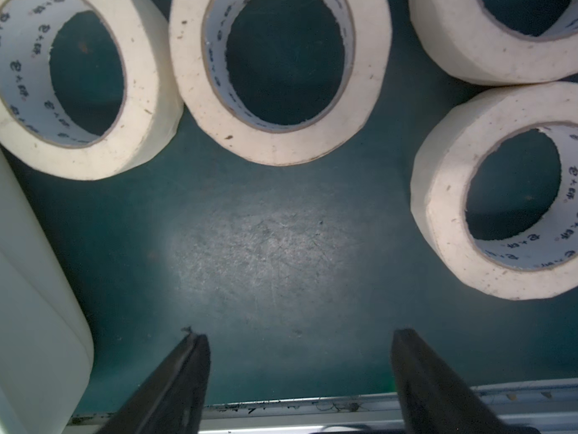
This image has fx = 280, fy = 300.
Input: depth from camera for the spot at [210, 404]
Round it.
Output: around 26 cm
Input: How far into the scene is the spot at [416, 250], counting from the camera? Round it.
Output: around 21 cm
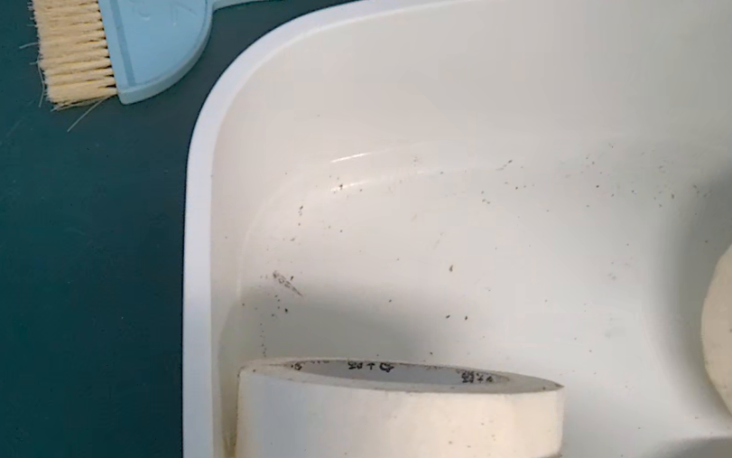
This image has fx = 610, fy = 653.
Input: depth from camera for the spot at [523, 442]
Round it.
Output: around 18 cm
Input: How far into the scene is the small blue brush near [121, 8], counting from the camera? Round it.
Output: around 35 cm
